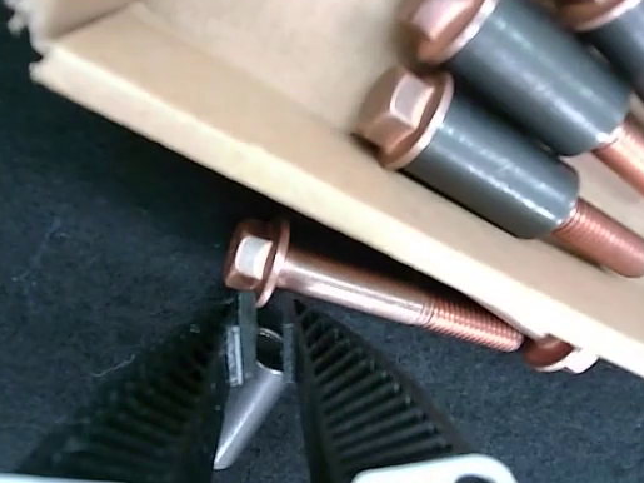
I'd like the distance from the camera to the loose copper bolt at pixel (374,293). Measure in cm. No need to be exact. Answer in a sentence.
The loose copper bolt at pixel (374,293) lies at roughly 14 cm from the camera.

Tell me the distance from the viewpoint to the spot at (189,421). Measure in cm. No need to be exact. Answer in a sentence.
The camera is separated from the spot at (189,421) by 9 cm.

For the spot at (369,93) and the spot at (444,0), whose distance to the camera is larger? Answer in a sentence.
Comparing the spot at (444,0) and the spot at (369,93), the more distant object is the spot at (369,93).

